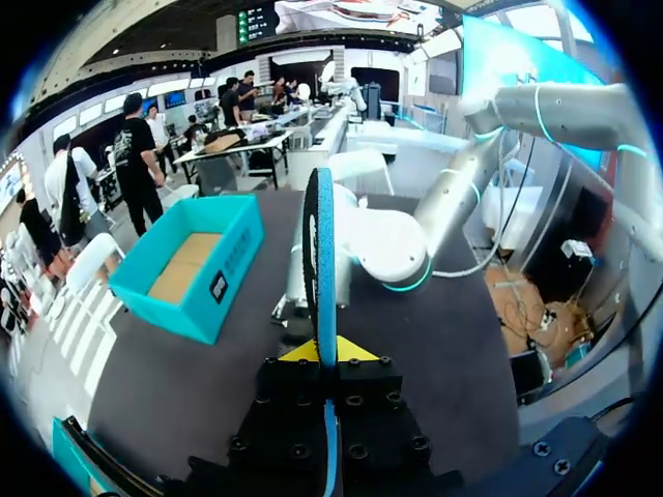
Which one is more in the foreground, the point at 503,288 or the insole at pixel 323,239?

insole at pixel 323,239

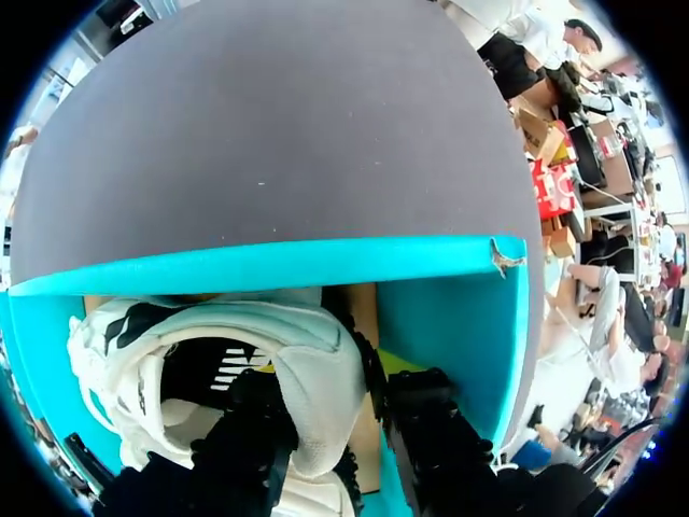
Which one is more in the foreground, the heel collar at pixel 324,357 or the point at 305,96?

heel collar at pixel 324,357

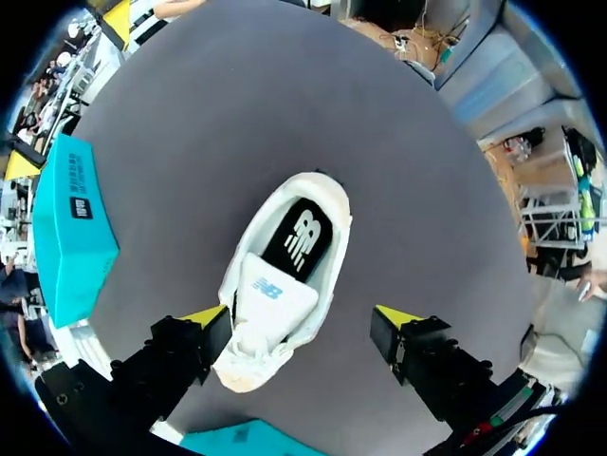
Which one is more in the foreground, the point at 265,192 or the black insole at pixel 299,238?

black insole at pixel 299,238

